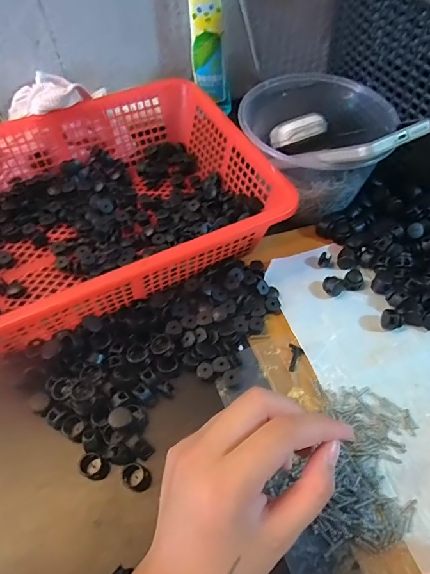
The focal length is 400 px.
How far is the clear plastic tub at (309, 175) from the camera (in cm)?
40.0
